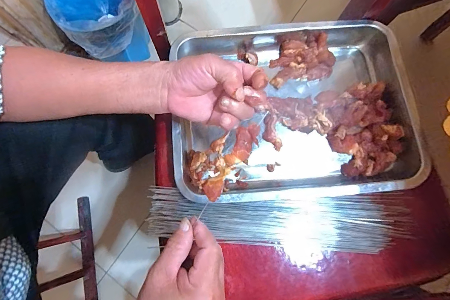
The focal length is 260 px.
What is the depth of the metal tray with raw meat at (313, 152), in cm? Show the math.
Edge pixels: (171, 121), (420, 121)
True size ≈ 38.2 cm
Size in the image = 420 - 171 = 249 px
Depth = focal length × true size / size in the image = 260 × 38.2 / 249 = 39.9 cm
